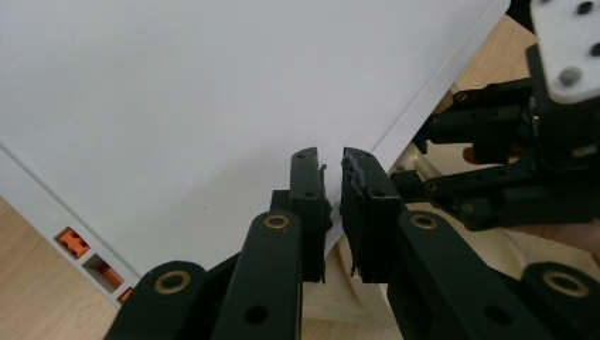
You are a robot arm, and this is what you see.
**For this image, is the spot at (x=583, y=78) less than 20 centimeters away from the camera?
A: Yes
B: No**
A

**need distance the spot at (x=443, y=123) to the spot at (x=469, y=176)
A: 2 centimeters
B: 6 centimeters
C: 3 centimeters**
C

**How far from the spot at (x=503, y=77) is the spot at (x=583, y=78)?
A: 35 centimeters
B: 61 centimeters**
A

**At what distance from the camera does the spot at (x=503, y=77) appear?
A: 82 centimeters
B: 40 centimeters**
B

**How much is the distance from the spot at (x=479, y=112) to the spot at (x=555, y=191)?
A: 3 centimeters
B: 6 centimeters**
B

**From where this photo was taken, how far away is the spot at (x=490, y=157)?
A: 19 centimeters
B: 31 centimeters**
A

